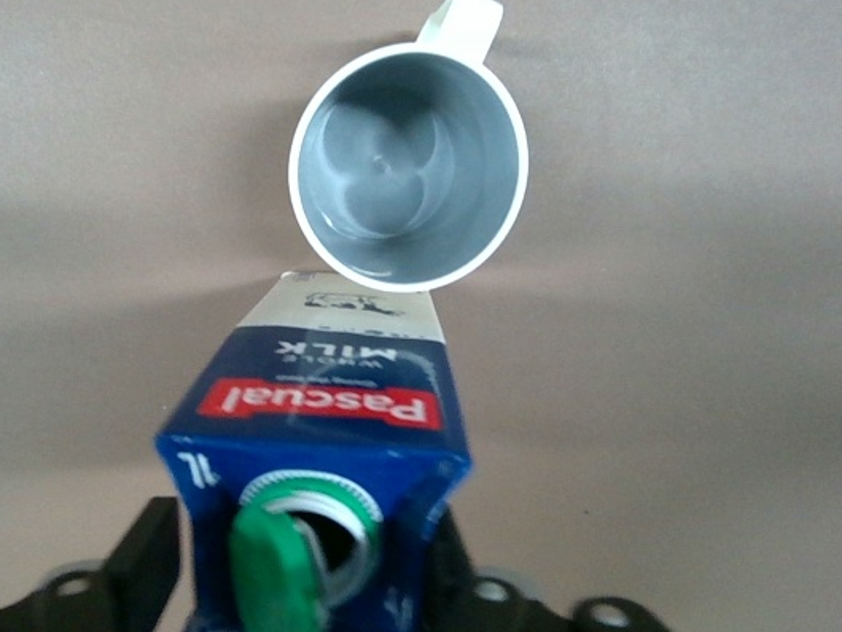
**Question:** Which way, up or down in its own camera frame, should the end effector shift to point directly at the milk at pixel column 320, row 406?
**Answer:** up

